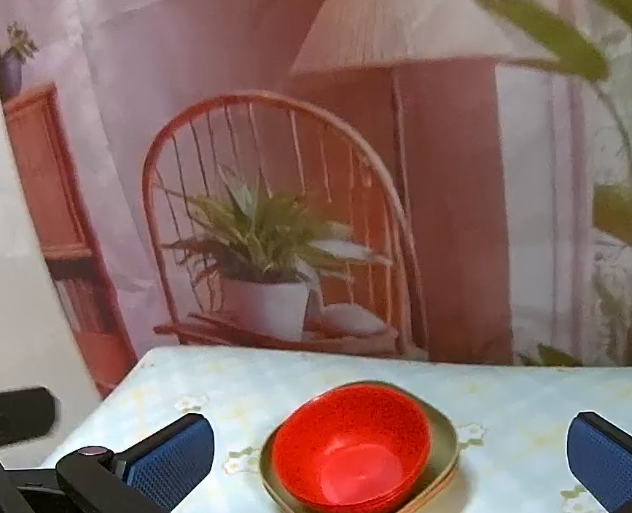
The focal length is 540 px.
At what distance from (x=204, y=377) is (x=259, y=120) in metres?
0.323

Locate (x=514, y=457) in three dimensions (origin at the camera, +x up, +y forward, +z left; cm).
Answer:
(-17.5, 42.6, -16.9)

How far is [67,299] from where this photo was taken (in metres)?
1.008

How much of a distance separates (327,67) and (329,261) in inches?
9.54

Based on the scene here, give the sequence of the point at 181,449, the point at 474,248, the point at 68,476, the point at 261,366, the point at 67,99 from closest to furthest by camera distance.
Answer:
the point at 68,476
the point at 181,449
the point at 474,248
the point at 261,366
the point at 67,99

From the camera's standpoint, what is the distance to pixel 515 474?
16.05 inches

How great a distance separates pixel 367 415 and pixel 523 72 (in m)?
0.360

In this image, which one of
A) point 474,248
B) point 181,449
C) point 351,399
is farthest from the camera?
point 474,248

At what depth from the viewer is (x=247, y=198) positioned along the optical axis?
0.707m

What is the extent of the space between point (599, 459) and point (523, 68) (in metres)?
0.473

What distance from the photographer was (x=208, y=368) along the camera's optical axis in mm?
686

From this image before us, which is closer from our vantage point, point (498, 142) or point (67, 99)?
point (498, 142)

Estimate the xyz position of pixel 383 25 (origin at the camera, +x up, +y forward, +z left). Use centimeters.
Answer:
(24.4, 53.3, -6.5)

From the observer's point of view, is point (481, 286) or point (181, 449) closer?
point (181, 449)

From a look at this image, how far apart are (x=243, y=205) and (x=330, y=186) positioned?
13.5 centimetres

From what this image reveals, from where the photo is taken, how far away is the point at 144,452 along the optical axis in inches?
4.03

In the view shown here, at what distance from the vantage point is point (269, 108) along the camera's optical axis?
25.06 inches

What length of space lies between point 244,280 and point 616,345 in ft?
1.643

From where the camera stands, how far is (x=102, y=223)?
0.866m

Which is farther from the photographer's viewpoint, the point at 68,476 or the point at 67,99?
the point at 67,99

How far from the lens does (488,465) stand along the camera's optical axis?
42.4 centimetres

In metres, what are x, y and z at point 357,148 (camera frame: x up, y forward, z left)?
(0.123, 0.609, -0.045)

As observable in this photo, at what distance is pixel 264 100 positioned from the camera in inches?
24.98
